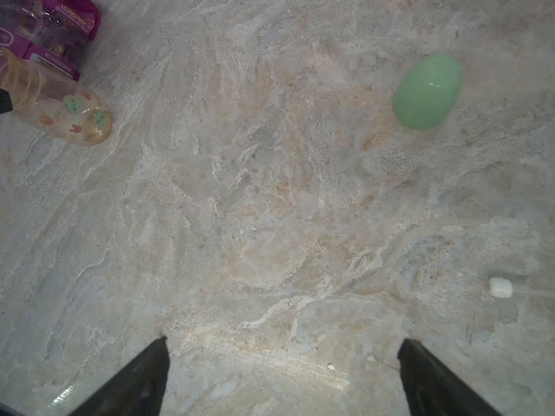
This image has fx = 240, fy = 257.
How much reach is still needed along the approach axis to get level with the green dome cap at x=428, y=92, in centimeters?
I'd say 19.4 cm.
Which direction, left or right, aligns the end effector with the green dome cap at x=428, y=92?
Confirmed: right.
